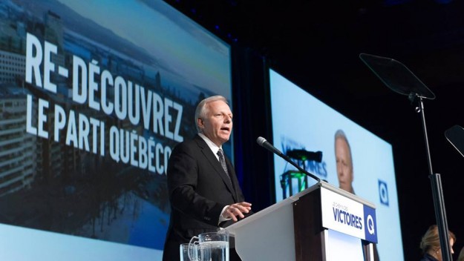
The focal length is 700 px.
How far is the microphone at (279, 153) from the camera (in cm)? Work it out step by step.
Edges: (257, 137), (318, 181)
Actual span across the view ≈ 26.0 cm
Span in pixels = √((318 − 257)² + (181 − 137)²) = 75 px
Depth = focal length × actual span / span in pixels = 700 × 26.0 / 75 = 242.7 cm
